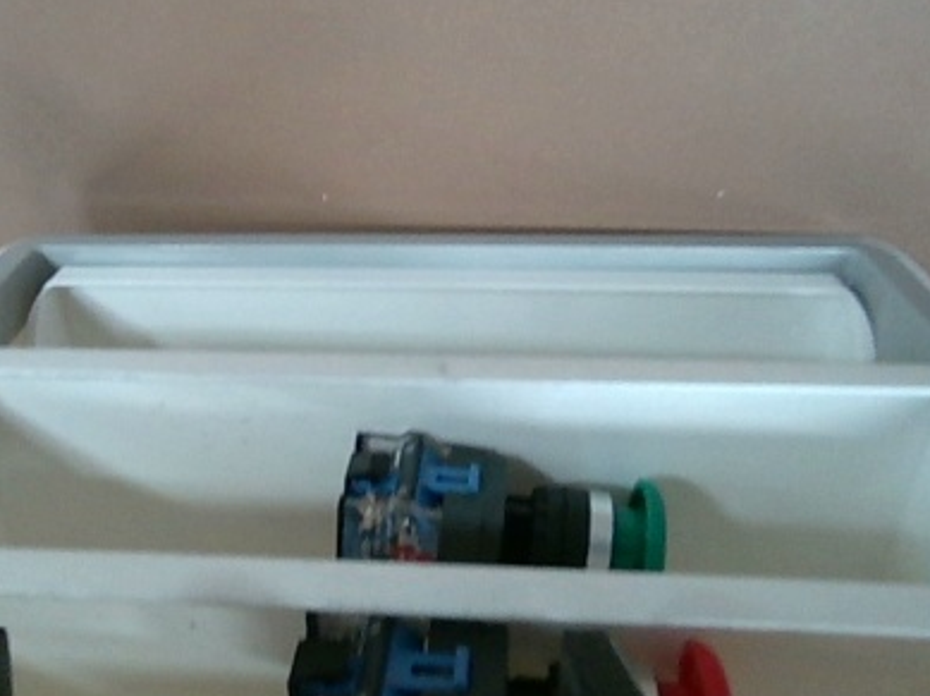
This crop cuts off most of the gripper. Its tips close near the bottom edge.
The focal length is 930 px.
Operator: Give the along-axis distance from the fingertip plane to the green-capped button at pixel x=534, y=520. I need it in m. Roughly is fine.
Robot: Approx. 0.06 m.
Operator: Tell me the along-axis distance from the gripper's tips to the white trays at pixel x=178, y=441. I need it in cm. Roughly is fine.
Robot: Approx. 8 cm.
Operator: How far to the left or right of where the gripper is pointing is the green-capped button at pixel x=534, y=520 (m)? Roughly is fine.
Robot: 0.05 m right.
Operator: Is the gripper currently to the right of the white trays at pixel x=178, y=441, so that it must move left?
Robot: Yep.
